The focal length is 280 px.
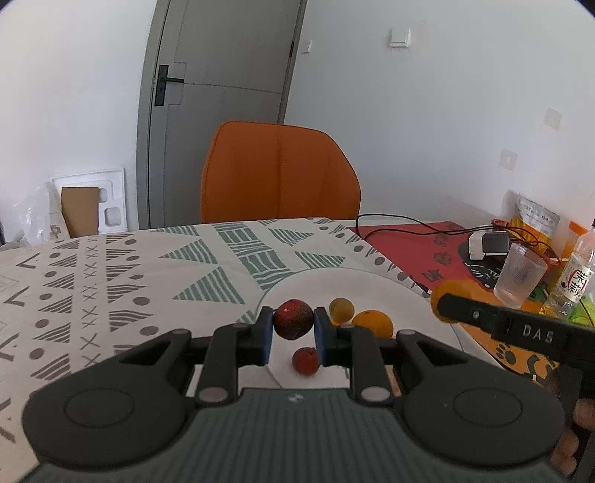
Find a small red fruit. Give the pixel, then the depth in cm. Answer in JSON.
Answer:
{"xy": [306, 361], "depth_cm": 21.8}

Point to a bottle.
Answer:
(575,279)

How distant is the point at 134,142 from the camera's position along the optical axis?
4.071 feet

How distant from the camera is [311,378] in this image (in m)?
0.22

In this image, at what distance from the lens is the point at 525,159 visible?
0.54 meters

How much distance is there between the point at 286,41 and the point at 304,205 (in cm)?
127.2

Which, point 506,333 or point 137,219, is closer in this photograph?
point 506,333

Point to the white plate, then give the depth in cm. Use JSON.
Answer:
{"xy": [357, 286], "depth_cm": 31.6}

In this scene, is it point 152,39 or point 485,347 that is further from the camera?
point 152,39

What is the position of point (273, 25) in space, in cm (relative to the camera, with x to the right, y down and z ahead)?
(-13.4, -133.2, 125.3)

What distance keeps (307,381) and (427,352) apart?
0.507ft

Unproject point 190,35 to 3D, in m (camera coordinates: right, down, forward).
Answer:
(-0.567, -1.145, 1.076)

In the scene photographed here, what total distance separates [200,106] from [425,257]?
1.40 metres

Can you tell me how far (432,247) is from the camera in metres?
0.55

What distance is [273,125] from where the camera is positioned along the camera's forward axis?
0.74 meters

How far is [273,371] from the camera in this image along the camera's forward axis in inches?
7.36

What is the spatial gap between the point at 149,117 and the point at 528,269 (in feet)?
5.38

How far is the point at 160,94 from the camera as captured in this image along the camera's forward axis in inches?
46.34

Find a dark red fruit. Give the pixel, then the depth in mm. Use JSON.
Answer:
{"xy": [293, 320], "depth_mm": 135}

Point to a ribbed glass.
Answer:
(519,275)

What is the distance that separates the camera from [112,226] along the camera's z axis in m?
1.34

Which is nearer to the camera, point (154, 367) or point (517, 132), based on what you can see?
point (154, 367)

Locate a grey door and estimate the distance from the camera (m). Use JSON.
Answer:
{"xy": [219, 93], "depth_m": 1.341}
